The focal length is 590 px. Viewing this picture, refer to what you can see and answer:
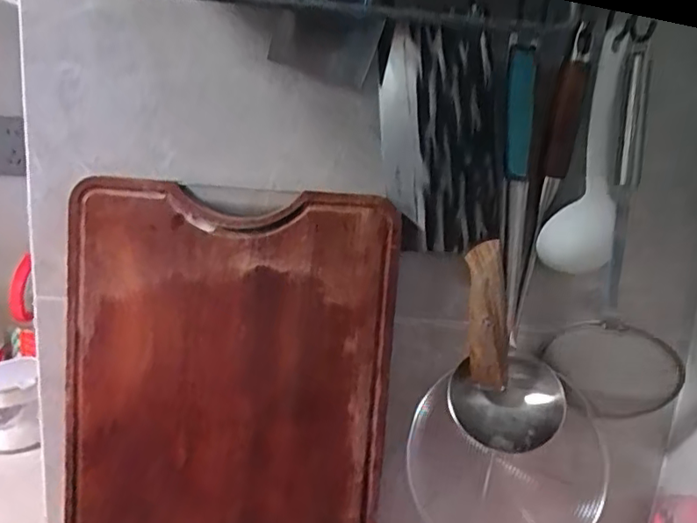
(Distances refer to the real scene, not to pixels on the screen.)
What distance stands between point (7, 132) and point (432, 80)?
2.328 ft

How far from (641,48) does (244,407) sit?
43.2 cm

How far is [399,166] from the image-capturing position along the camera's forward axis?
491 millimetres

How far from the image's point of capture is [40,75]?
1.521 ft

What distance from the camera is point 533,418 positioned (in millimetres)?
491

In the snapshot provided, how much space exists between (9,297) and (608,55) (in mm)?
859

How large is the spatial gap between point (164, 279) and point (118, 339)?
6.2 cm

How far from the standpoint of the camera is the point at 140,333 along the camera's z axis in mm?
483

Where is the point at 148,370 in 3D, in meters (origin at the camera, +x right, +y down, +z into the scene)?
(-0.164, 0.090, 0.483)

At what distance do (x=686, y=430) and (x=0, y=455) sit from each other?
816 mm

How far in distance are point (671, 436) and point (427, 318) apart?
0.276m

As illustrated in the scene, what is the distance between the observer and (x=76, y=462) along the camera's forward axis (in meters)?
0.498

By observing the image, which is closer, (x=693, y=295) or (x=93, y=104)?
(x=93, y=104)

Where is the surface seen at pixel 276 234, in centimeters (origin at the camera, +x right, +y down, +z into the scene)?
(-5.8, -2.2, 47.4)

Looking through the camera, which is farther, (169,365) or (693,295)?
(693,295)

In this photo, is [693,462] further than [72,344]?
Yes

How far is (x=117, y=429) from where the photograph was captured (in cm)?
49.3

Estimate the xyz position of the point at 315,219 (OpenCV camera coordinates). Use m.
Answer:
(-0.026, -0.033, 0.472)

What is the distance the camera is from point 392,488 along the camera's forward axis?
58.0cm

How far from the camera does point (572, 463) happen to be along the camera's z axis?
539mm

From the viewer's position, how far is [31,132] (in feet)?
1.581
